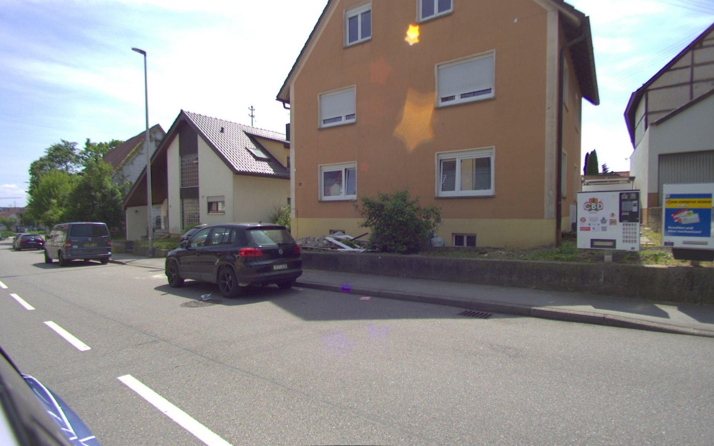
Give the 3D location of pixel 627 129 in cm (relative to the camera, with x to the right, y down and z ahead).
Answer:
(2221, -718, 2983)

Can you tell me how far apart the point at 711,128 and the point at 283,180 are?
65.0ft

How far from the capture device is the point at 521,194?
34.6ft

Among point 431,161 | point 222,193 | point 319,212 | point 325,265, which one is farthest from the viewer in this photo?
point 222,193

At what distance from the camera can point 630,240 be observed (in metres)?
6.42

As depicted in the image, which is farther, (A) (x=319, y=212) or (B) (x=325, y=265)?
(A) (x=319, y=212)

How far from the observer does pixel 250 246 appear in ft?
26.0

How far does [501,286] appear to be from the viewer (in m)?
7.63

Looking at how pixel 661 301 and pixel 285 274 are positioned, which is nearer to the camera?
pixel 661 301

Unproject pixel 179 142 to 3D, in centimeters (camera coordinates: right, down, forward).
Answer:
(-1117, -501, 2405)

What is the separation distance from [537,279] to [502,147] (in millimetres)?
4763

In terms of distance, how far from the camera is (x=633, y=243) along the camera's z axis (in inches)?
251

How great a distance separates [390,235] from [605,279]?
5.18m

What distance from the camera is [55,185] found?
4141 centimetres

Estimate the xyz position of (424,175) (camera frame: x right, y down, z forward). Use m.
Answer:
(2.42, -1.49, 12.26)

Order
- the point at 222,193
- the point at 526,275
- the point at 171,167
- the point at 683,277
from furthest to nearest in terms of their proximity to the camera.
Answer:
the point at 171,167, the point at 222,193, the point at 526,275, the point at 683,277

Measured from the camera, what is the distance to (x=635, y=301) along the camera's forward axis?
617cm

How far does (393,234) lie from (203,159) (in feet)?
51.3

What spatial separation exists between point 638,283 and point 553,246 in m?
3.84

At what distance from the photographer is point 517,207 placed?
10.7 metres

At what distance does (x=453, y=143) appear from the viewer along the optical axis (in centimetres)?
1165

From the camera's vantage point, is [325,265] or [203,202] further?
[203,202]

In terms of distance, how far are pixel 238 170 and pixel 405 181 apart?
10.8m
